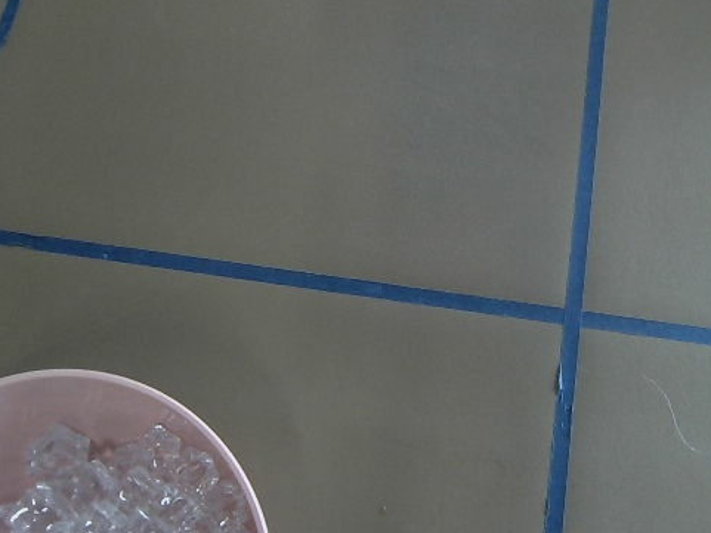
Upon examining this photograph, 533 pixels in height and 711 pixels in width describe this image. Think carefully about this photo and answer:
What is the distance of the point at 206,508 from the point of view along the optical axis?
350 mm

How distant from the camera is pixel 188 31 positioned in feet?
1.56

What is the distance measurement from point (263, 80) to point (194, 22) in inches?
2.63

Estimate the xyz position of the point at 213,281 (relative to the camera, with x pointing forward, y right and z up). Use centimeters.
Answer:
(42.5, -8.7, -0.9)

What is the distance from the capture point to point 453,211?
0.43 meters

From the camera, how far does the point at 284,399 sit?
40.1cm

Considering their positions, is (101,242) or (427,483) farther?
(101,242)

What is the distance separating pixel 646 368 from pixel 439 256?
0.14m

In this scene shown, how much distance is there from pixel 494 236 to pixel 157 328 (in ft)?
0.70

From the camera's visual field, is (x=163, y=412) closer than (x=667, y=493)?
Yes

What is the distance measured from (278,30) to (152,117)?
0.337ft

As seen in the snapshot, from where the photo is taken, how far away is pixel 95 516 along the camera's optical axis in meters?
0.35

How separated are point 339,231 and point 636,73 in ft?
0.73

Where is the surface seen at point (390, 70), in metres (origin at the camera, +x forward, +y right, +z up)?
(0.457, 0.024, 0.131)

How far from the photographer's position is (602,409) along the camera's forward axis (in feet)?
1.26

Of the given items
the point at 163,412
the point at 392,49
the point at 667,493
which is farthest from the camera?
the point at 392,49

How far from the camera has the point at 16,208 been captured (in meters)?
0.45

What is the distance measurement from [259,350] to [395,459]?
0.10 m

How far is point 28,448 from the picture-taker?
0.36m

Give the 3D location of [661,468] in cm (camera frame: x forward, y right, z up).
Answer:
(37.3, 17.2, -11.4)

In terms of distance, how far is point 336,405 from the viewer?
0.40 m

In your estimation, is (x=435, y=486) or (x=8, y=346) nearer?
(x=435, y=486)

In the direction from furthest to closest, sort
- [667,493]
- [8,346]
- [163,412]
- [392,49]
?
[392,49] → [8,346] → [667,493] → [163,412]
